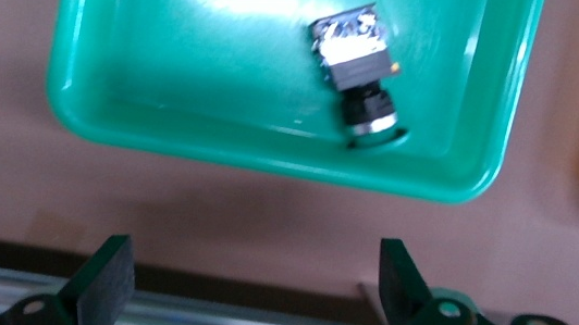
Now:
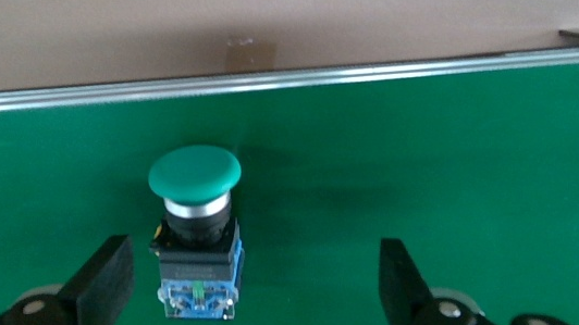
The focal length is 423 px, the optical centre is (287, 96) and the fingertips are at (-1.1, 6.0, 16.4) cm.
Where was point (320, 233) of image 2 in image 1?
out of view
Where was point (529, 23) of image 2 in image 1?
[334, 269]
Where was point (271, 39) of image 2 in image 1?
[82, 222]
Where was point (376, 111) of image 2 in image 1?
out of view
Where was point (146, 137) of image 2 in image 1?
out of view
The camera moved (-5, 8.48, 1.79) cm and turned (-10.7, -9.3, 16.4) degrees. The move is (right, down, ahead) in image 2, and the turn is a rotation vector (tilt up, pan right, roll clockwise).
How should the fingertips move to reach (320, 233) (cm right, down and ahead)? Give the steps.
Same point in image 1: out of view, so can't triangulate
Depth ≈ 21.0 cm
Right of the camera = (x − centre x) × depth / focal length = (320 − 287) × 21.0 / 423 = 1.6 cm
Down from the camera = (y − centre y) × depth / focal length = (233 − 96) × 21.0 / 423 = 6.8 cm
Offset = (right, down, depth) − fingertips = (1.6, 6.8, 21.0) − (-1.1, 6.0, 16.4) = (2.7, 0.8, 4.6) cm
Would the fingertips close on that exact spot? no
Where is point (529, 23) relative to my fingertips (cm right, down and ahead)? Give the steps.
Same point in image 1: (334, 269)
Lens distortion: small
With the camera's turn undone = (334, 269) rotated by (10.7, 9.3, -16.4) degrees = (436, 159)
Parallax in y = 159 − 23 = 136 px
Pixels from centre = 159 − 96 = 63 px
Depth = (focal length × move down − pixels from centre × move ahead) / parallax = (423 × 8.48 − 63 × 1.79) / 136 = (3587.04 − 112.77) / 136 = 3474.27 / 136 = 25.5 cm
Right of the camera ≈ 14.7 cm
Down from the camera ≈ -4.5 cm
Offset = (right, down, depth) − fingertips = (14.7, -4.5, 25.5) − (-1.1, 6.0, 16.4) = (15.8, -10.5, 9.1) cm
Would the fingertips close on that exact spot? no
